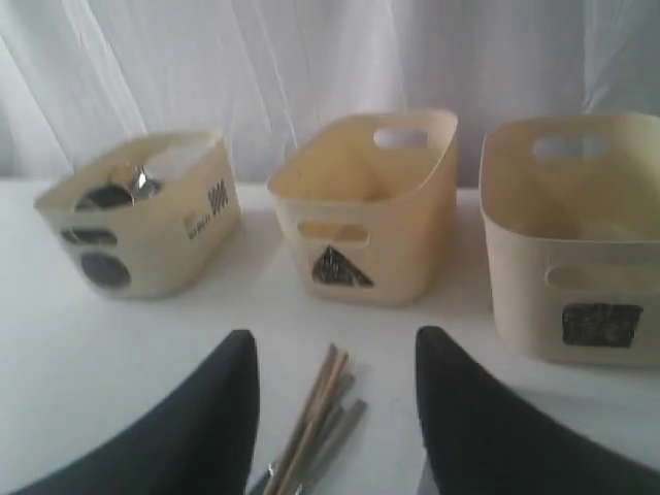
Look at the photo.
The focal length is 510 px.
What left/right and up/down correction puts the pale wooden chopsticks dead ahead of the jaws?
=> 1 cm to the left, then 23 cm down
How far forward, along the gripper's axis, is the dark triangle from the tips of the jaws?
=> 39 cm
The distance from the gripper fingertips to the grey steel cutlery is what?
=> 34 cm
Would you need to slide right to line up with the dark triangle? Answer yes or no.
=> yes
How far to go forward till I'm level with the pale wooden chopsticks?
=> 26 cm
